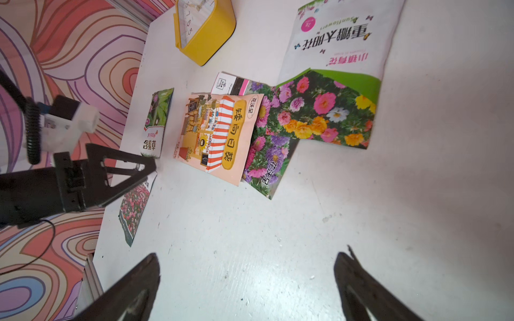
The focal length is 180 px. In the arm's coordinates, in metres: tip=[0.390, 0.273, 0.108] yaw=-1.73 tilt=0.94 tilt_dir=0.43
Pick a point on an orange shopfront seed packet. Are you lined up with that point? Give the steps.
Orange shopfront seed packet: pixel (220, 117)
Spot straight below the gripper: (311, 242)
Error right in the image ≈ -0.124 m
Error up in the image ≈ 0.156 m
Image right, in the arm's axes = (cos(yaw), sin(yaw)) = (cos(-1.73), sin(-1.73)) = (-0.159, -0.987)
Image up, in the arm's axes = (-sin(yaw), cos(yaw)) = (0.987, -0.159)
Move = error right × image right + error up × image up = -0.124 × (-0.159, -0.987) + 0.156 × (0.987, -0.159) = (0.174, 0.098) m
New position = tip + move = (0.390, 0.273) + (0.174, 0.098) = (0.564, 0.371) m
Length of the move = √(0.174² + 0.098²) = 0.200 m
Lined up (within 0.02 m)? 0.200 ≥ 0.02, so no
